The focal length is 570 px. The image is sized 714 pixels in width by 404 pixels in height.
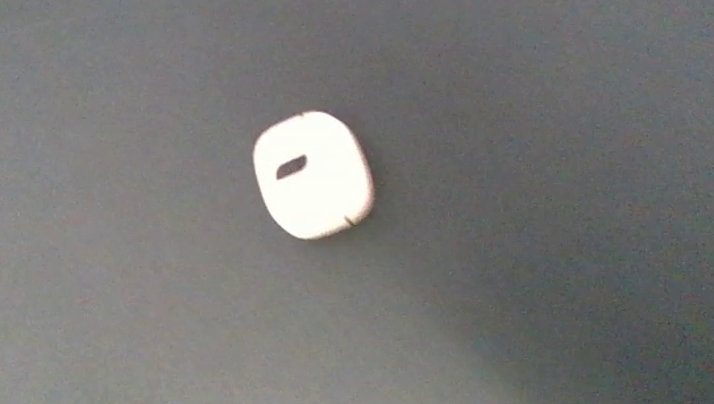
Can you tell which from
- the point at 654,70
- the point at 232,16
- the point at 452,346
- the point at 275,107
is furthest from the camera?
the point at 232,16

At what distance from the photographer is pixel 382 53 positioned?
28.6 centimetres

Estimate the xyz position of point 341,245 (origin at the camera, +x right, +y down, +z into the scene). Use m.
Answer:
(-0.007, 0.019, 0.252)

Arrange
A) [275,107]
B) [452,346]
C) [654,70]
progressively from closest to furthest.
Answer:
1. [452,346]
2. [654,70]
3. [275,107]

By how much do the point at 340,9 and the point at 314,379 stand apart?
0.188 m

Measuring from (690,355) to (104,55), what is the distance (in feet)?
1.066

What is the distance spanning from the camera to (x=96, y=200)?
0.290m

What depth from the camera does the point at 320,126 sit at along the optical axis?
25.7cm

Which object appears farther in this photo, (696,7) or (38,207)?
(38,207)

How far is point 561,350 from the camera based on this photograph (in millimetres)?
219

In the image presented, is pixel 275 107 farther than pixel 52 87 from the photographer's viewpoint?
No

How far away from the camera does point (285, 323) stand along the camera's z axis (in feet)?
0.801

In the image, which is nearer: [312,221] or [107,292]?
[312,221]

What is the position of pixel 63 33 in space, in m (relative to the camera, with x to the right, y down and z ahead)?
(-0.187, -0.108, 0.346)

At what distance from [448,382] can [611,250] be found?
8.0cm

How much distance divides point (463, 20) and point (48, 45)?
256mm

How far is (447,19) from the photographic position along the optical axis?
0.286 metres

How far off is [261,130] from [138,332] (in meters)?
0.114

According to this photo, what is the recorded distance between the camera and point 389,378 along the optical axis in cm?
22.7

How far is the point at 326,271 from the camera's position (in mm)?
249

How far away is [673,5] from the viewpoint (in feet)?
0.864

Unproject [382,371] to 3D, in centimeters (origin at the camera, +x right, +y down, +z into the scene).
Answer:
(1.0, 6.8, 22.9)
